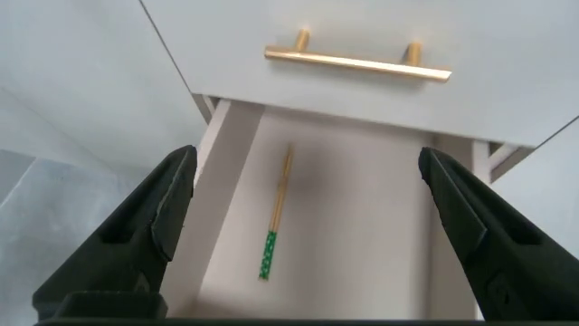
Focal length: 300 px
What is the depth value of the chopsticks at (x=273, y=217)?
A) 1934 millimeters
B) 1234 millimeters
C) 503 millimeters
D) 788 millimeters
C
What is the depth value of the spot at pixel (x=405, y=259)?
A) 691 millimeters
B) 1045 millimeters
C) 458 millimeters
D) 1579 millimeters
C
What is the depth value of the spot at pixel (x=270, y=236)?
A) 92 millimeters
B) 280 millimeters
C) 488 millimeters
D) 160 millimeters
C
